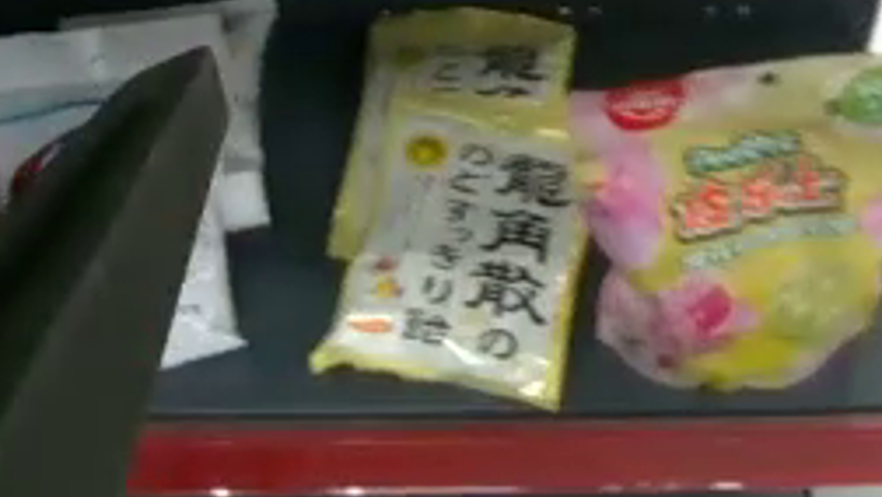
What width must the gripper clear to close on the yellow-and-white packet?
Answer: 11.7 centimetres
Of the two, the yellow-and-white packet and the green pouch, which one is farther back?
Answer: The yellow-and-white packet
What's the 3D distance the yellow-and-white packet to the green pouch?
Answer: 19.5 centimetres
